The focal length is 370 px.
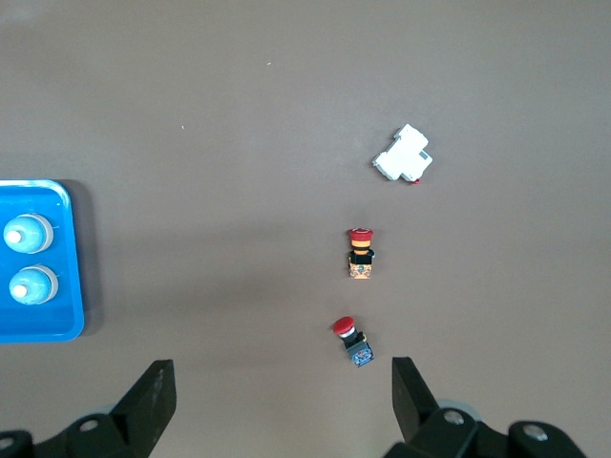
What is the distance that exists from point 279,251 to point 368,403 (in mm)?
314

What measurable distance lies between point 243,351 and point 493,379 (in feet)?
1.440

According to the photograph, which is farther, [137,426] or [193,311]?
[193,311]

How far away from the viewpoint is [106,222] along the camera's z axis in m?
0.603

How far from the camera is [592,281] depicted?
0.619 meters

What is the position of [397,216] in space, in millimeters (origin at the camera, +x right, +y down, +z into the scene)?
(147, -24, 604)

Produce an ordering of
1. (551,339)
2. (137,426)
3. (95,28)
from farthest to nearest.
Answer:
1. (551,339)
2. (95,28)
3. (137,426)

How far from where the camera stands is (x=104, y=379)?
0.642m

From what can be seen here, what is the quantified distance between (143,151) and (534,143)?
62.5cm

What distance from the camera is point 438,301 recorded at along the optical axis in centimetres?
62.4

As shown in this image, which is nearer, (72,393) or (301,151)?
(301,151)

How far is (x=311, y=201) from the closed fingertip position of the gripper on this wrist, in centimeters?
44.9

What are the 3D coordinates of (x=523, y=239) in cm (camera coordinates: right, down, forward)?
(35.9, 1.6, 60.9)

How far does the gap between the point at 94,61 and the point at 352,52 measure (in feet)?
1.317

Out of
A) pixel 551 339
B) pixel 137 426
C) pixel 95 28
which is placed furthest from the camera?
pixel 551 339

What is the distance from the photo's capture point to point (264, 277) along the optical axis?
2.023 feet

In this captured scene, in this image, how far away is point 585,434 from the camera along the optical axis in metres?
0.658

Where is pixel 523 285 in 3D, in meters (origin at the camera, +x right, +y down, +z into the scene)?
(0.365, 0.094, 0.620)

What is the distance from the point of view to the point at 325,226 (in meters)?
0.605

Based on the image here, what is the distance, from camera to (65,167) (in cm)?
58.9

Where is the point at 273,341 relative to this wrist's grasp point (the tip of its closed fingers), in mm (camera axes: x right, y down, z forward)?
(-48, 130, 469)

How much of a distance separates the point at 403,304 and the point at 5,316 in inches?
26.58

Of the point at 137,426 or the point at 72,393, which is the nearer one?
the point at 137,426

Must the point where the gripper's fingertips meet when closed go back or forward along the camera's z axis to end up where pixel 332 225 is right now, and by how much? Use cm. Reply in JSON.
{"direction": "forward", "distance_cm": 44.1}

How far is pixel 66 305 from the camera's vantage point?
0.619 meters

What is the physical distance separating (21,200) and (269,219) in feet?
1.324

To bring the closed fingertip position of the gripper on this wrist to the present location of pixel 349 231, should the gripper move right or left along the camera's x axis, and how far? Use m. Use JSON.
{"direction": "right", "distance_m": 0.080}
